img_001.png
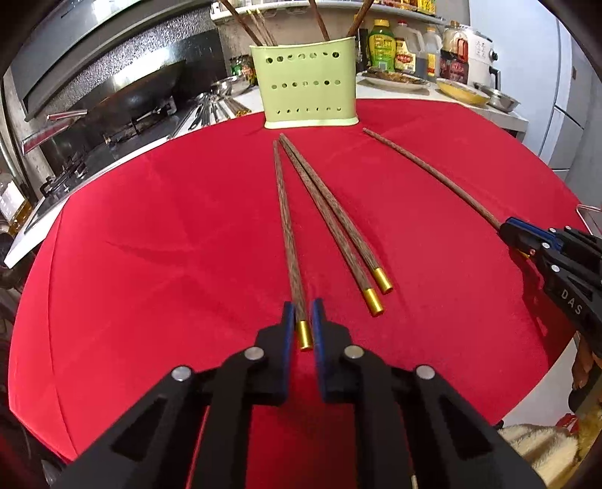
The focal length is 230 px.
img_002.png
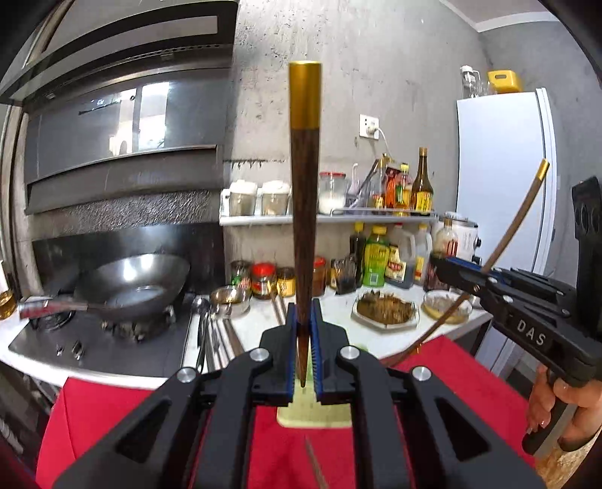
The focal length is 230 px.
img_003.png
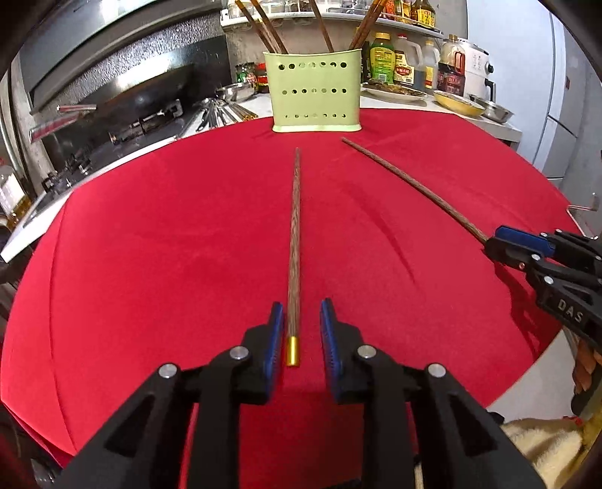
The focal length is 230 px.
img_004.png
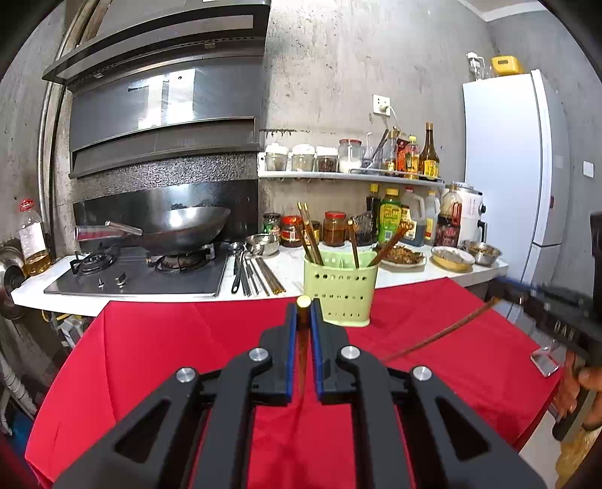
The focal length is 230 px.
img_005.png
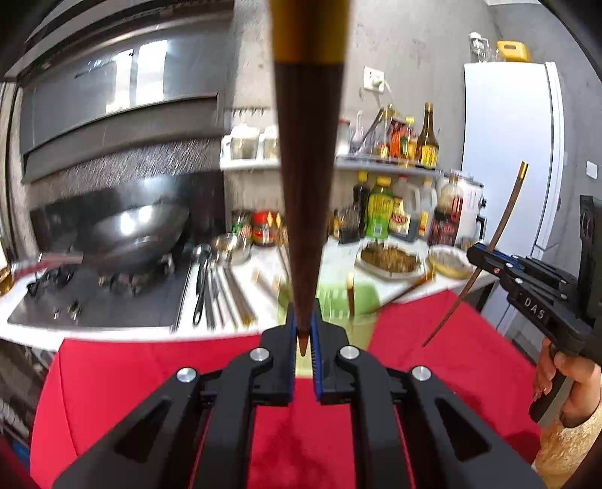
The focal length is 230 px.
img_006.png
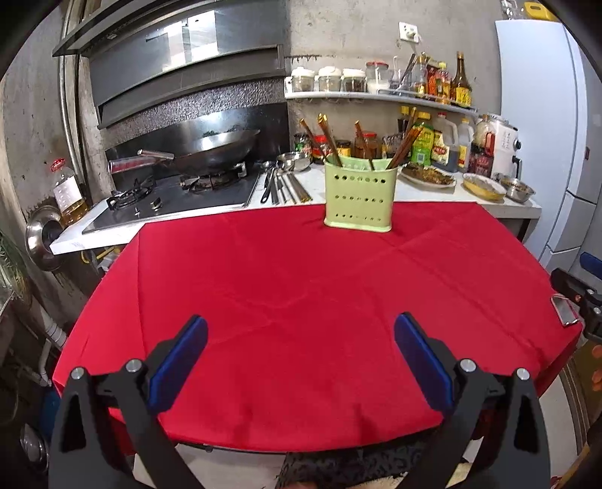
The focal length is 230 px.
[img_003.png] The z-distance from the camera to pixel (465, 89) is 54 cm.
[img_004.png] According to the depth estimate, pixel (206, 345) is 37 cm from the camera.
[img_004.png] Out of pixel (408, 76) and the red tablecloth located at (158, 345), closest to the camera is the red tablecloth located at (158, 345).
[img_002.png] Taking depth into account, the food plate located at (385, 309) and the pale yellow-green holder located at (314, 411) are 42 cm apart.
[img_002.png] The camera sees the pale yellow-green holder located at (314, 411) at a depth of 30 cm.
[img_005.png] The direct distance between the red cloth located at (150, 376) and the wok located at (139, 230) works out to 47 cm.
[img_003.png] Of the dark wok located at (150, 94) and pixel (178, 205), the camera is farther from the dark wok located at (150, 94).
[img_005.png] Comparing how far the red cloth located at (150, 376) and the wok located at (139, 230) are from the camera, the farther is the wok.
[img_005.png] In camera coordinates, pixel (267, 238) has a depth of 73 cm.
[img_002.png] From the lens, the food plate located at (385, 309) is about 65 cm away.
